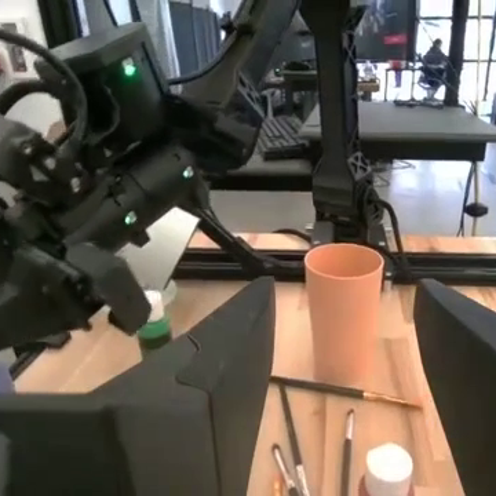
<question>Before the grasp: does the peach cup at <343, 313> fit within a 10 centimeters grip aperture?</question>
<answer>Yep.</answer>
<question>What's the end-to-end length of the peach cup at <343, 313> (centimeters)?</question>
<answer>The actual length of the peach cup at <343, 313> is close to 14.7 centimeters.</answer>
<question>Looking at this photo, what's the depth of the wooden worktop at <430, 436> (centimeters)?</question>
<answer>The range from the camera to the wooden worktop at <430, 436> is 40.1 centimeters.</answer>
